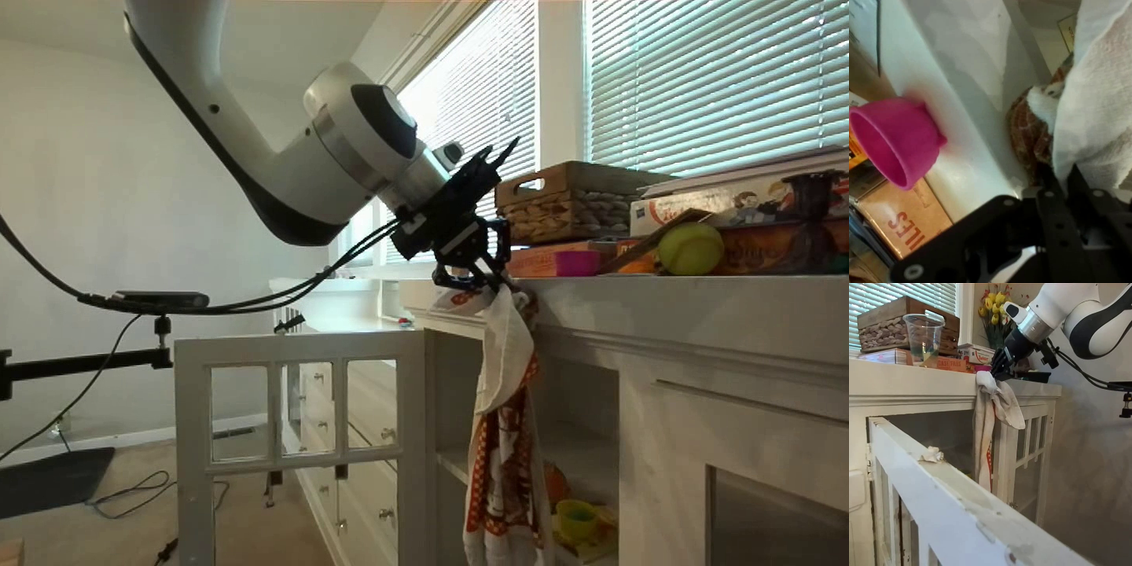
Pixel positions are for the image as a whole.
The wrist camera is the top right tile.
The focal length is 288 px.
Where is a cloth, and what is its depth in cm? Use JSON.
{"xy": [1107, 102], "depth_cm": 13.4}
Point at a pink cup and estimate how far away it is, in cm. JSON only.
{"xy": [899, 137], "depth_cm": 15.5}
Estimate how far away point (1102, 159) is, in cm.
14.4
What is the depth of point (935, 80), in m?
0.151
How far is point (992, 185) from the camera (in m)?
0.176
